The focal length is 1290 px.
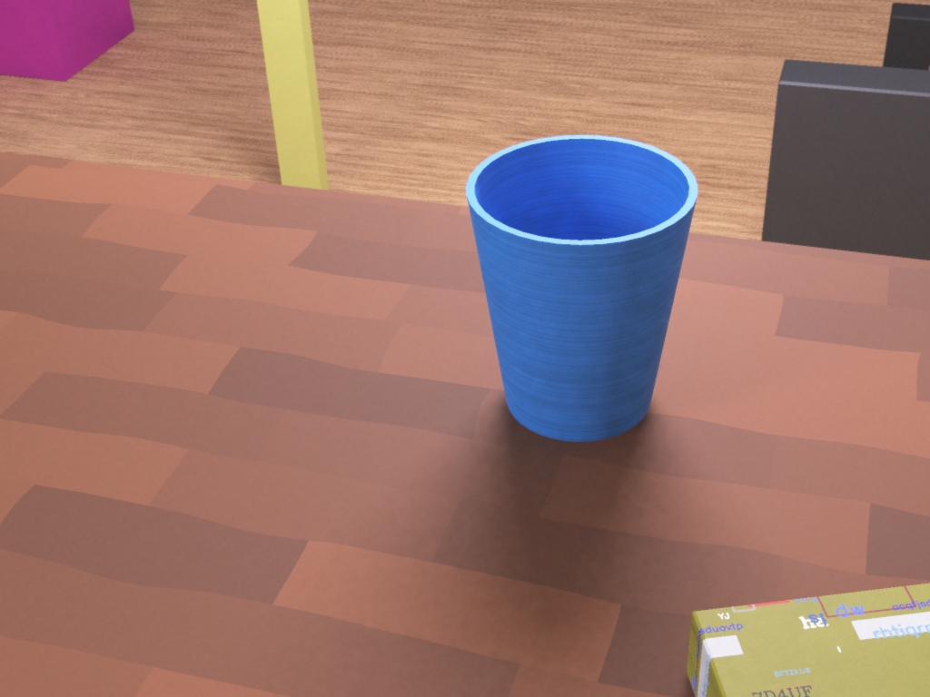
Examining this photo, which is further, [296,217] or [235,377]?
[296,217]

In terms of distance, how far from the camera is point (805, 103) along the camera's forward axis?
2.093 m

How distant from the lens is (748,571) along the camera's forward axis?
44.2 centimetres

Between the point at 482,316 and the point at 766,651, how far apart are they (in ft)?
0.786

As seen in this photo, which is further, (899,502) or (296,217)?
(296,217)

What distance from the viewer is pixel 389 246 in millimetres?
630

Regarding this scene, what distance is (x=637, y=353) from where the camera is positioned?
0.478 meters

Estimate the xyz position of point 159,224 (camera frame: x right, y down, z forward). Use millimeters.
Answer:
(-156, -63, 657)

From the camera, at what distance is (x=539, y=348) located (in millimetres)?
475

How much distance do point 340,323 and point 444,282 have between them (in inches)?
2.20

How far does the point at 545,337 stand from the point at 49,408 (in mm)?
213

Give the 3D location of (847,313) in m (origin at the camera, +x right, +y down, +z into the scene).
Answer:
(0.168, -0.015, 0.567)

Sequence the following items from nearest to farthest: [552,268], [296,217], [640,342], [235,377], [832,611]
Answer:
[832,611], [552,268], [640,342], [235,377], [296,217]

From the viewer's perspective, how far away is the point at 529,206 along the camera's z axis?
0.510 metres

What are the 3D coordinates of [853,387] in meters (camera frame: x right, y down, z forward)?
(0.158, 0.016, 0.524)

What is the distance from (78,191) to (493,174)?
29.5 centimetres

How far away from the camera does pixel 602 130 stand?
2839 millimetres

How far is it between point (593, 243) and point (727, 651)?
142 millimetres

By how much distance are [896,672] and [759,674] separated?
39 mm

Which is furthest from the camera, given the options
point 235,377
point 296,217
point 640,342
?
point 296,217

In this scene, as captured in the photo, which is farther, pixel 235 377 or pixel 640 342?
pixel 235 377

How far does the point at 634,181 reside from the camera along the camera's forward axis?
50.2cm

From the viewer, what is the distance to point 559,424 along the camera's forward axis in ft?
1.632
